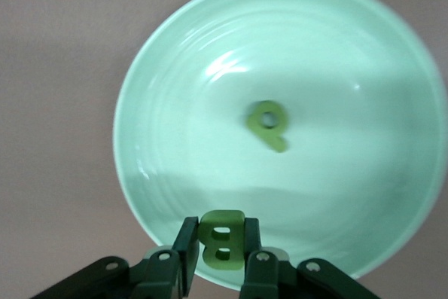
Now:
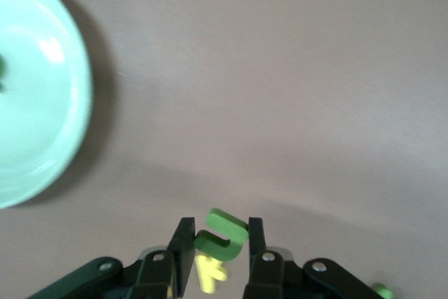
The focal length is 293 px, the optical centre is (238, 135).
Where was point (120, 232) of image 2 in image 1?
[436, 278]
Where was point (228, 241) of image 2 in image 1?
moved
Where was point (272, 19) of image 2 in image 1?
out of view
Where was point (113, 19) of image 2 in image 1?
[424, 33]
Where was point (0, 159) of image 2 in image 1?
[293, 225]
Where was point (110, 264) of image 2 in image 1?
on the gripper
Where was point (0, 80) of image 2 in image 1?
[284, 134]
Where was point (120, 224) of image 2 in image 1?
[436, 270]
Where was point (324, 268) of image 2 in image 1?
on the gripper
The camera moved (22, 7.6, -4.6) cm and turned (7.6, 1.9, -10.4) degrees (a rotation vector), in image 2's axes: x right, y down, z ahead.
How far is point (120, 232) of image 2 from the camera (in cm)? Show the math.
In image 1: (436, 278)
Lens distortion: small
Corrected for the turn = (436, 278) rotated by (-7.6, -1.9, 10.4) degrees = (404, 362)
Disparity in x = 404 - 120 = 284 px
Pixels from centre = 404 - 238 = 166 px
Depth = (focal length · move right - pixels from centre · move ahead) / disparity = (293 · 22 - 166 · (-4.6)) / 284 = (6446 - (-763.6)) / 284 = 7209.6 / 284 = 25.4 cm
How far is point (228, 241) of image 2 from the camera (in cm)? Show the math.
In image 1: it moved, so can't triangulate
Depth ≈ 15.5 cm
